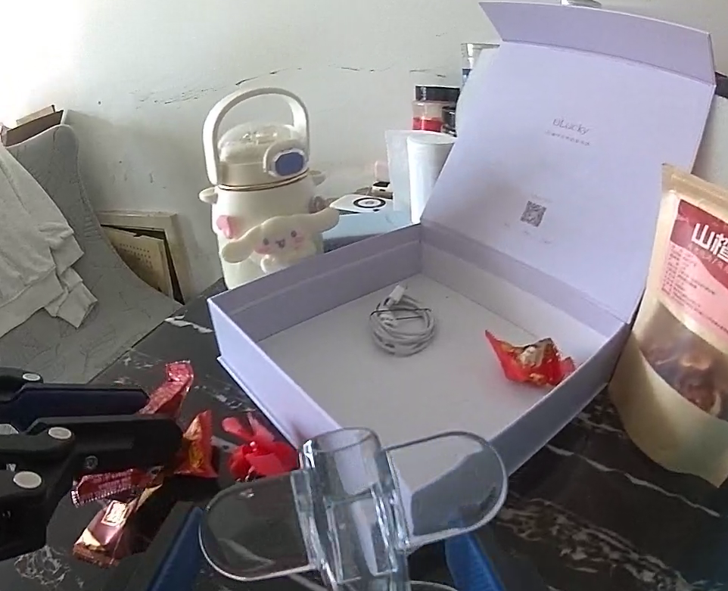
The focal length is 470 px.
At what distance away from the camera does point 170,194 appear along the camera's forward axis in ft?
3.059

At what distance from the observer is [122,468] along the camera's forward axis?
123 millimetres

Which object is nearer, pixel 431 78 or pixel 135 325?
pixel 431 78

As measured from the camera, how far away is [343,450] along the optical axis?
106 millimetres

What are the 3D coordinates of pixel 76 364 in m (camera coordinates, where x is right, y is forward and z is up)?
(-0.553, 0.771, -0.112)

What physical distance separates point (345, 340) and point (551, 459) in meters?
0.187

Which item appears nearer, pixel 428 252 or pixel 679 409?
pixel 679 409

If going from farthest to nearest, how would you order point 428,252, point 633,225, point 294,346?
point 428,252, point 294,346, point 633,225

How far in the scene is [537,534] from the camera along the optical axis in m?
0.224

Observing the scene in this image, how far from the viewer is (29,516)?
0.075m

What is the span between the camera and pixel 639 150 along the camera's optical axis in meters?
0.313

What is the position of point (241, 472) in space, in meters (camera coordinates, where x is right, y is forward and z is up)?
(-0.071, 0.251, -0.102)

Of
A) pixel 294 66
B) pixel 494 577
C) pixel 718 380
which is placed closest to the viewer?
pixel 494 577

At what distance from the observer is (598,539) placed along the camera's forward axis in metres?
0.218

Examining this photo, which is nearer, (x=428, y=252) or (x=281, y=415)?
(x=281, y=415)

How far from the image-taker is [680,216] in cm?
24.1

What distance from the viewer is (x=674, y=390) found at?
24.8 centimetres

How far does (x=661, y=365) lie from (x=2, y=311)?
990 mm

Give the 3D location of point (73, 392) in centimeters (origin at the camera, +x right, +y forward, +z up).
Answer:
(-10.2, 13.9, -3.0)

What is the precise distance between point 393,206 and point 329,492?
1.655ft

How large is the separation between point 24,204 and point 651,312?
102.3cm

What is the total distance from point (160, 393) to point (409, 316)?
0.269 m

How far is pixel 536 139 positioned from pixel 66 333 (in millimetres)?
888
